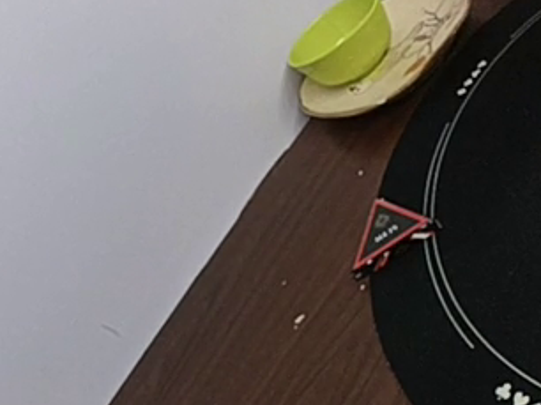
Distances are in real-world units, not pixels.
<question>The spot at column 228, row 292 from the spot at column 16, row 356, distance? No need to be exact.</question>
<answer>21 cm.</answer>
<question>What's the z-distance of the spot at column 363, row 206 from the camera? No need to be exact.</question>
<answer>46 cm.</answer>
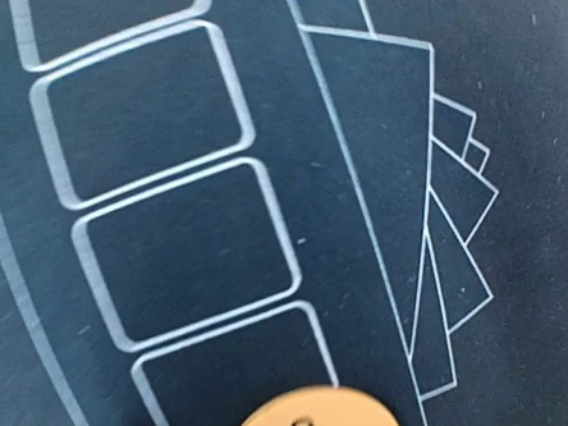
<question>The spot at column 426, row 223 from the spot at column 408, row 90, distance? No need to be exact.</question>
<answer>3 cm.</answer>
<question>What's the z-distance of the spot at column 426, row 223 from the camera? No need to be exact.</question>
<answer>10 cm.</answer>
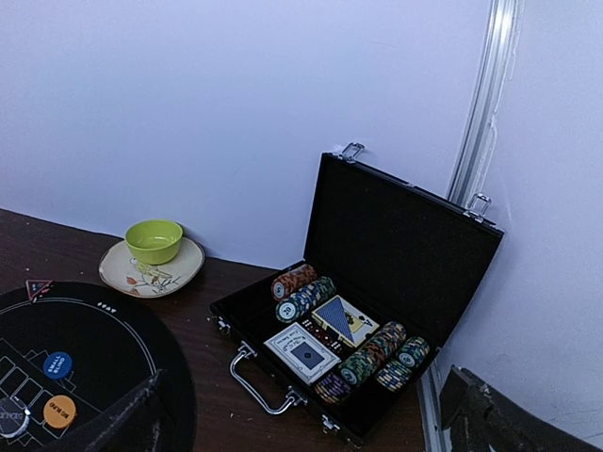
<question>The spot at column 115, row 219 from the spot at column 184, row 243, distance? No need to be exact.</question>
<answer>18 cm.</answer>
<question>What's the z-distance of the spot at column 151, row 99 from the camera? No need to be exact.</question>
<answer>49 cm.</answer>
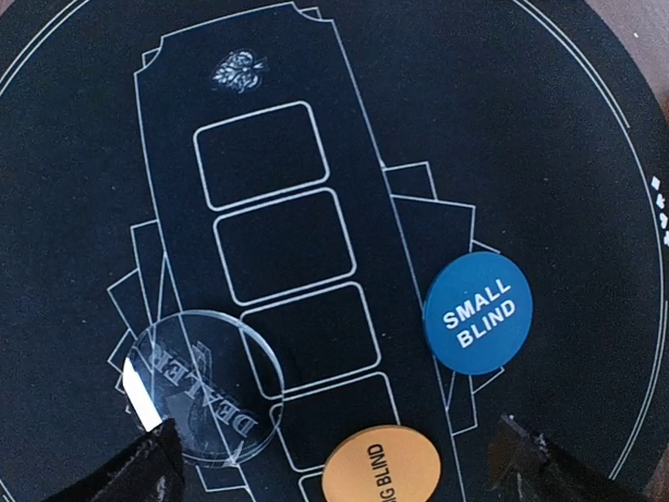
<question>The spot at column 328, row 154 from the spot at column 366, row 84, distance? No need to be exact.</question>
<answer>3 cm.</answer>
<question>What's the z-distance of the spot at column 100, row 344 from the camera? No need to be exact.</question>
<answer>12 cm.</answer>
